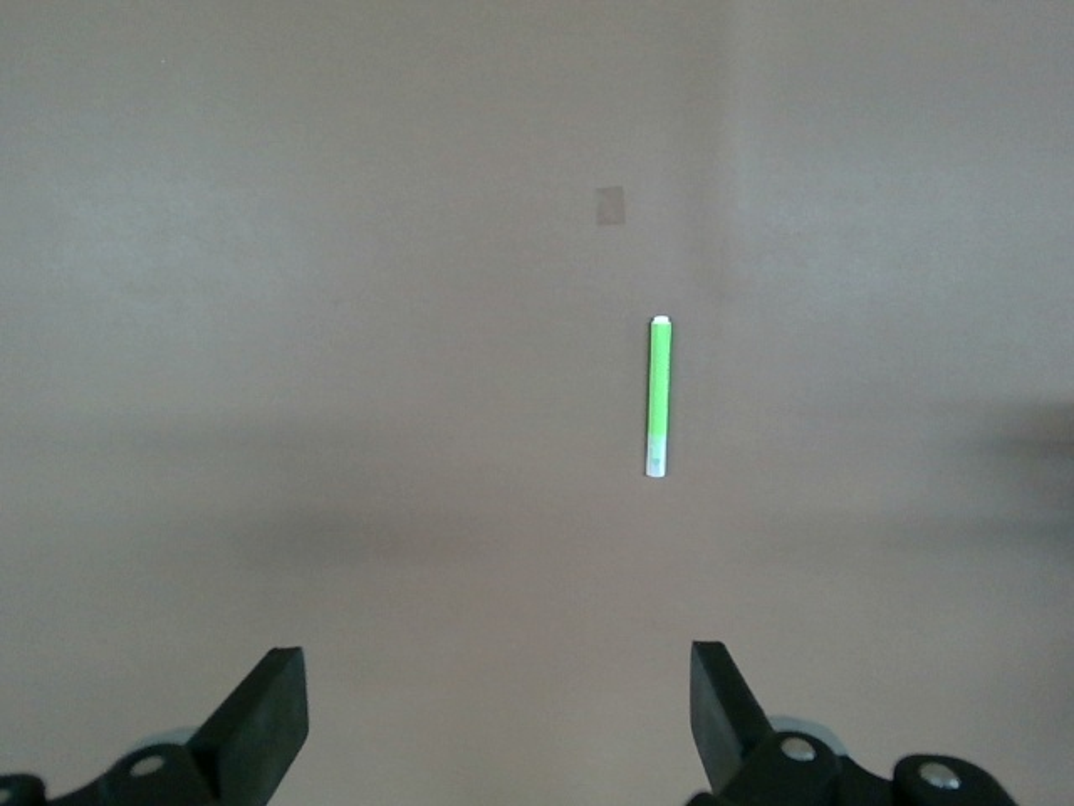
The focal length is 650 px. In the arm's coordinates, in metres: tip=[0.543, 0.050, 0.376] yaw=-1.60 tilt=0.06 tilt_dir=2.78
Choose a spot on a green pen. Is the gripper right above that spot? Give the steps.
Green pen: pixel (662, 326)
Going straight down, the gripper lands at: (538, 419)
Gap right in the image: about 0.102 m
Gap up in the image: about 0.075 m
Image right, in the arm's axes = (cos(yaw), sin(yaw)) = (cos(-1.60), sin(-1.60)) = (-0.029, -1.000)
Image up, in the arm's axes = (-sin(yaw), cos(yaw)) = (1.000, -0.029)
Move = gap right * image right + gap up * image up = 0.102 * (-0.029, -1.000) + 0.075 * (1.000, -0.029) = (0.072, -0.104) m
Target = tip + move = (0.543, 0.050) + (0.072, -0.104) = (0.615, -0.054) m
Distance to move = sqrt(0.072^2 + (-0.104)^2) = 0.126 m
Lined up (within 0.02 m)? 0.126 >= 0.02, so no
